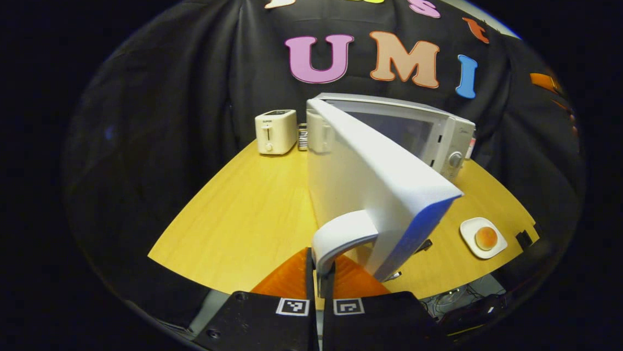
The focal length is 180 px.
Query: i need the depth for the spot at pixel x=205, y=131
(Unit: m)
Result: 0.666 metres
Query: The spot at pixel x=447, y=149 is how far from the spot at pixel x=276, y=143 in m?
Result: 0.532 metres
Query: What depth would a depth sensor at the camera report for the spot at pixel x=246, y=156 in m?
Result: 0.624 metres
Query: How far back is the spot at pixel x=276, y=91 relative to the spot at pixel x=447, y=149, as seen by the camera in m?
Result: 0.420 metres
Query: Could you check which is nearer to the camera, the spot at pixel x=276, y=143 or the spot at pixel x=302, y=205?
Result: the spot at pixel x=302, y=205
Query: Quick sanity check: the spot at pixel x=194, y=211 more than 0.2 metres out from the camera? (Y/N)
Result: Y
